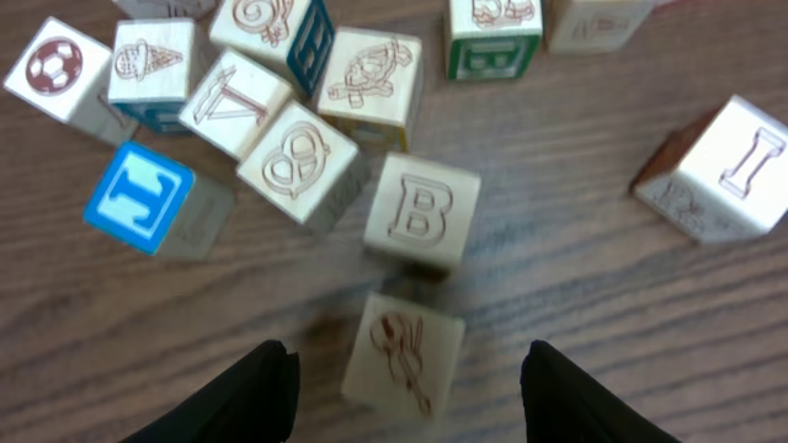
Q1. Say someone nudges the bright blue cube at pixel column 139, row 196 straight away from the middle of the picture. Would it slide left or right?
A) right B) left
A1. B

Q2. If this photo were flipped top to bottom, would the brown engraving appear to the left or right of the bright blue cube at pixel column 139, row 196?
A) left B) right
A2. B

